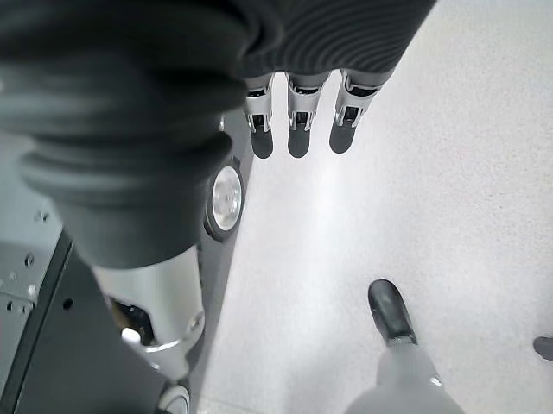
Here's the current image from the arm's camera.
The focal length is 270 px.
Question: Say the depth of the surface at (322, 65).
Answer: Roughly 0.084 m

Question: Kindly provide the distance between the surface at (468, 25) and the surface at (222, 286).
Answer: Roughly 0.885 m

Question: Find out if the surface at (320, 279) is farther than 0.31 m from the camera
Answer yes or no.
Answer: Yes

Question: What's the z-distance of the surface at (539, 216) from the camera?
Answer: Roughly 0.528 m

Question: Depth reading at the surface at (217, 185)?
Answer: Roughly 0.603 m

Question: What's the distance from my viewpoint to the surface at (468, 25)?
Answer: Roughly 0.674 m

